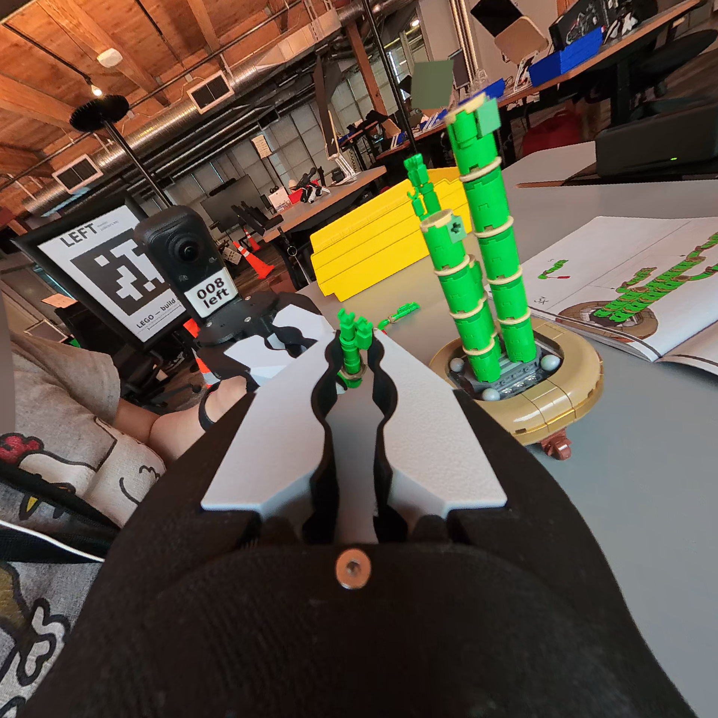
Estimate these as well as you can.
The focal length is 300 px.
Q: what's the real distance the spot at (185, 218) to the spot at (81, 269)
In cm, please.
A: 66.8
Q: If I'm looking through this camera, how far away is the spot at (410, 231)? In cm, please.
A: 50.6
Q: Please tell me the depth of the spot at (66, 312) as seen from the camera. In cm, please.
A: 173.4
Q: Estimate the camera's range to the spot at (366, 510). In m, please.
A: 0.218
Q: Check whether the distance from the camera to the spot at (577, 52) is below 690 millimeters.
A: Nope.
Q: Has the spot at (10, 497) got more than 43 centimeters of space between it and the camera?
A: Nope.
